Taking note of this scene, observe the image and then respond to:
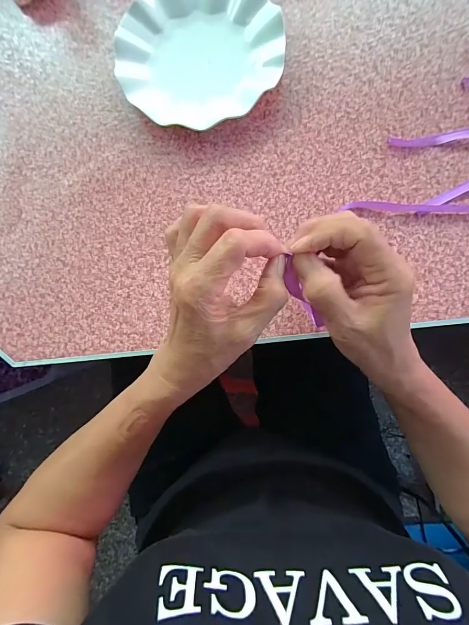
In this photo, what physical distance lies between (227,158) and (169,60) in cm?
13.5

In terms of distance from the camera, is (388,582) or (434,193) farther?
(434,193)

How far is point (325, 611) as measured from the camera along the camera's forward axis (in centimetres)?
18.4

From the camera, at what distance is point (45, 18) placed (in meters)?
0.36

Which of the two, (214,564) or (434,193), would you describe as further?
(434,193)

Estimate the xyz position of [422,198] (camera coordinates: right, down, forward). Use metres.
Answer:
(0.194, -0.119, 0.324)

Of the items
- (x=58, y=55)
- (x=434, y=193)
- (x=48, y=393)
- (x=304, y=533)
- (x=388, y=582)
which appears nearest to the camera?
(x=388, y=582)

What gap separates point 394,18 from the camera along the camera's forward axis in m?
0.34

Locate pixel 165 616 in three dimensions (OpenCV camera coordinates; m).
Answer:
(-0.038, 0.168, 0.179)

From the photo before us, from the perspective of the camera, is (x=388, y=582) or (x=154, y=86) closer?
(x=388, y=582)

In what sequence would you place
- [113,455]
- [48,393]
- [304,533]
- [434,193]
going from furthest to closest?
[48,393] → [434,193] → [113,455] → [304,533]

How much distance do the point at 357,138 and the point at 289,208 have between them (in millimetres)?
106

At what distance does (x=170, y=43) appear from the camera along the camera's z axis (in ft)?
1.13

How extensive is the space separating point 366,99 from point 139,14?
0.27 m

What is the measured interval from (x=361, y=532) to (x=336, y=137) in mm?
364

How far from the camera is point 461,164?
0.32 meters

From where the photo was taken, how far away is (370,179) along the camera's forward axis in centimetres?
32.9

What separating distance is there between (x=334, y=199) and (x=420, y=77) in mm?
166

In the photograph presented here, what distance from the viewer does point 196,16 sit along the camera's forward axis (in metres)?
0.34

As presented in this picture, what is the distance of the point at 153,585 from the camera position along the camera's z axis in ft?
0.64

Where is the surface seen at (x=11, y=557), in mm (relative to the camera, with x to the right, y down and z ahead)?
(-175, 190, 248)

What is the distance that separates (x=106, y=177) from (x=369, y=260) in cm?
30.0

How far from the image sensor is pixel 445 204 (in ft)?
1.06
